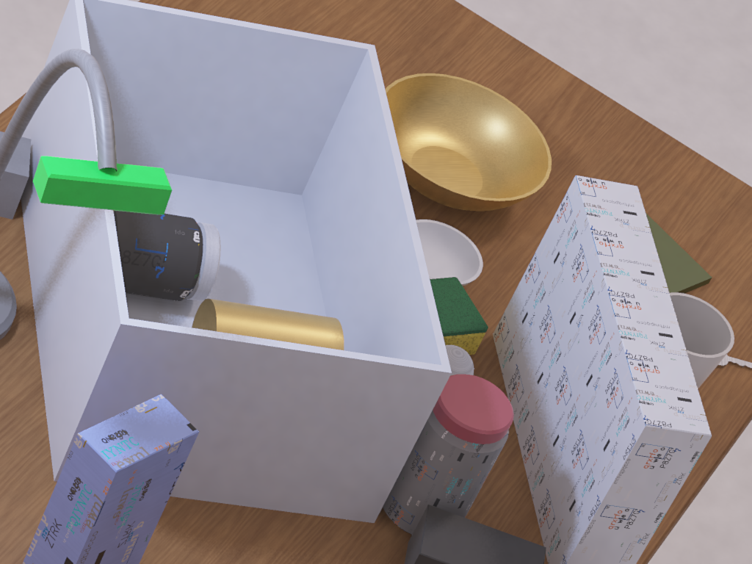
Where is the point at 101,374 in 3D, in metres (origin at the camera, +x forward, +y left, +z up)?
(2.524, 0.201, -0.068)

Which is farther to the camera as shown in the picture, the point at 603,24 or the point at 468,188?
the point at 603,24

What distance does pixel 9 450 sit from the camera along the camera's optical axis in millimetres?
2604

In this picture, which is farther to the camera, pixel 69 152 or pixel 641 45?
pixel 641 45

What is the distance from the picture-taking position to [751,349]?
3.013m

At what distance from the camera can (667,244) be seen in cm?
306.8

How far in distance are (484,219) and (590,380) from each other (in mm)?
349

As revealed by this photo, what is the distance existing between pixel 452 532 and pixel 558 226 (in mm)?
302

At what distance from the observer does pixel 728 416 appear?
2935mm

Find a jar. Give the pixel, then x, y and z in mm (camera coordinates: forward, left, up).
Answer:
(167,255), at (2736, 165, 21)

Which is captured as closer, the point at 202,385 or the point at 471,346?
the point at 202,385

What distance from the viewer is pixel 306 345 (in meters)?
2.545

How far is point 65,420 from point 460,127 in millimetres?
623

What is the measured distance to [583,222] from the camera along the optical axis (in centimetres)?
275.8

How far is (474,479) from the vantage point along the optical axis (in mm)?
2648

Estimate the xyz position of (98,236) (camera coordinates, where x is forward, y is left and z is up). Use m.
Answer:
(2.581, 0.208, 0.034)

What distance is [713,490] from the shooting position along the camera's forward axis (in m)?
3.871

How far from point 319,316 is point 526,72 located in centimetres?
58.5
